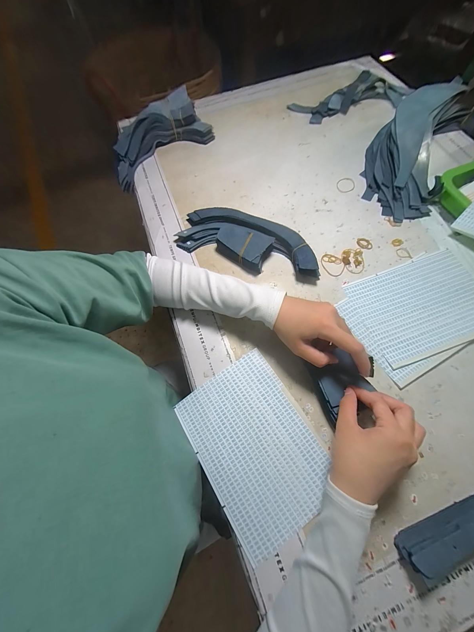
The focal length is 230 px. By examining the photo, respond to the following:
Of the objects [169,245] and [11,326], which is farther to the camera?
[169,245]

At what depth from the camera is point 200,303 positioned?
13.08 inches

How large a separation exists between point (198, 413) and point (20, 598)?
0.706ft

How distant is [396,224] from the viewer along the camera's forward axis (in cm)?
42.8

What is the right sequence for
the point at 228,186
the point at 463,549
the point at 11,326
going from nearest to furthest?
the point at 11,326 < the point at 463,549 < the point at 228,186

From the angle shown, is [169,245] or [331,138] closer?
[169,245]

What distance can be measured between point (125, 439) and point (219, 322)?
0.211 meters

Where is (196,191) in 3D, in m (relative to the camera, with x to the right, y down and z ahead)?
(-0.084, -0.259, 0.487)

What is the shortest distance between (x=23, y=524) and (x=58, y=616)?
1.96 inches

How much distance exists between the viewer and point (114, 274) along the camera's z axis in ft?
0.962

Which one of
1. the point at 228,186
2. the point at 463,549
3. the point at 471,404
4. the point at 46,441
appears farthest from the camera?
the point at 228,186

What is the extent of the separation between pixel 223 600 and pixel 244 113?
1.501 meters

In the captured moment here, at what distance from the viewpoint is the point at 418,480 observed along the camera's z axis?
0.281m

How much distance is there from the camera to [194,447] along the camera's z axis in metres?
0.312

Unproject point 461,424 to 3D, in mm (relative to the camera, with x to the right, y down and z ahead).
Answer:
(301, 146, 305)

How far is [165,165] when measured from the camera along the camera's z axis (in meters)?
0.524

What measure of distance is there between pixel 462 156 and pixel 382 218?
270 millimetres

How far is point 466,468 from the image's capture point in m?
0.283

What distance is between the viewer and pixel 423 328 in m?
0.353

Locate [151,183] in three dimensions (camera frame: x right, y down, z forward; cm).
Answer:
(-18.3, -28.1, 49.7)

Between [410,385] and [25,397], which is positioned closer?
[25,397]

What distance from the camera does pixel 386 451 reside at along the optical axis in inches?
8.38

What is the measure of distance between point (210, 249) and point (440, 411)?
0.431m
